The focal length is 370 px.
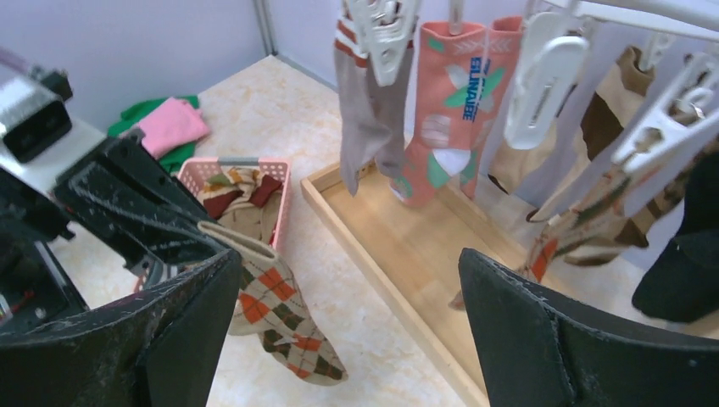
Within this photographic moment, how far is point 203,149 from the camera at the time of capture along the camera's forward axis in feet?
2.751

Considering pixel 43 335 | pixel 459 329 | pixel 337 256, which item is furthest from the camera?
pixel 337 256

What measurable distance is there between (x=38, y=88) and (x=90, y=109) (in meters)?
0.771

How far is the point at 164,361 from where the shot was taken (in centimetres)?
8.9

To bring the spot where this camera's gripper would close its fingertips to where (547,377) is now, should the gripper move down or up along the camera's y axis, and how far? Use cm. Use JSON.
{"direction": "down", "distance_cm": 1.8}

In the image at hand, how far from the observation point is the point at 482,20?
60.7 cm

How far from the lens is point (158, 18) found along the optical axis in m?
0.839

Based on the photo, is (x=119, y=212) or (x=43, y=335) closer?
(x=43, y=335)

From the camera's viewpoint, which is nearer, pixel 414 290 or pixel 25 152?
pixel 25 152

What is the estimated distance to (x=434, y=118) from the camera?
0.502 meters

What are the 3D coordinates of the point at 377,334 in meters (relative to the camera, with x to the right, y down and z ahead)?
(0.029, 0.206, 0.588)

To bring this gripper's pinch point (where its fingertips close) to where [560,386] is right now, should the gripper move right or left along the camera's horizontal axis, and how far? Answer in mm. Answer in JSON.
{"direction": "right", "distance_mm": 46}

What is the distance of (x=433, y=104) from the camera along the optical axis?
48.6cm

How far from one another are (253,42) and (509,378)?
1148mm

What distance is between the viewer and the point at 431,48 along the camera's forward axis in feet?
1.396

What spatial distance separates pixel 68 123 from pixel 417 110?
15.53 inches

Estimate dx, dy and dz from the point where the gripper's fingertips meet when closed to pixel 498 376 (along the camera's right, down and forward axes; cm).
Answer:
(4.6, 3.1, -3.9)

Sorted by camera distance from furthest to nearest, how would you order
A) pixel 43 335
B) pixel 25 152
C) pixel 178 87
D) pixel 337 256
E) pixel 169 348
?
1. pixel 178 87
2. pixel 337 256
3. pixel 25 152
4. pixel 169 348
5. pixel 43 335

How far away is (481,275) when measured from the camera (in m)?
0.125

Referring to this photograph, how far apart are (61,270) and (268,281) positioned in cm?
60.9

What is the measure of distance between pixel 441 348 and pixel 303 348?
24.7 centimetres

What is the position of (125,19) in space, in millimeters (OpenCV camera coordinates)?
(-513, -410, 794)

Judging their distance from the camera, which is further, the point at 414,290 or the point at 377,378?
the point at 414,290

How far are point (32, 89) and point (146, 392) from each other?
236mm

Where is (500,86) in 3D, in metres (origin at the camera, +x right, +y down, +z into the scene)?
(0.178, -0.151, 0.463)

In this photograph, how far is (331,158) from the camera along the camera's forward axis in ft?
2.687

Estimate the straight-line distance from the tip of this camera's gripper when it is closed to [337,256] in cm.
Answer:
52.9
